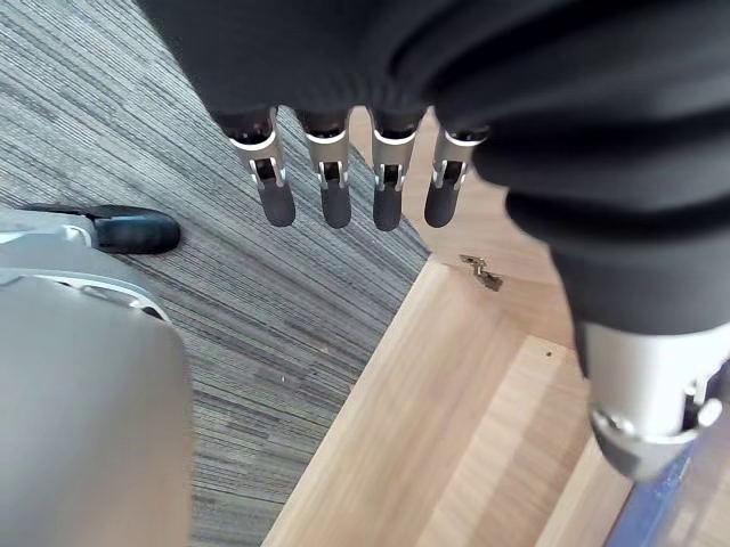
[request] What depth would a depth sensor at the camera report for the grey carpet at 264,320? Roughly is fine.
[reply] approx. 643mm
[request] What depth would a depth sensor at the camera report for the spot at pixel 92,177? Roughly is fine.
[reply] approx. 486mm
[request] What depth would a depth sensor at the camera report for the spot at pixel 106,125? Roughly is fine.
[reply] approx. 482mm
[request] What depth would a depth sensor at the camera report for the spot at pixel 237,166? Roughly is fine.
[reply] approx. 575mm
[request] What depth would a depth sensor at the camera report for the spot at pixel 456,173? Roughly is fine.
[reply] approx. 135mm
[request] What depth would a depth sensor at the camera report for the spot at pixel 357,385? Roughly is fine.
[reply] approx. 755mm
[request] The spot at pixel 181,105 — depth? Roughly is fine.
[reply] approx. 522mm
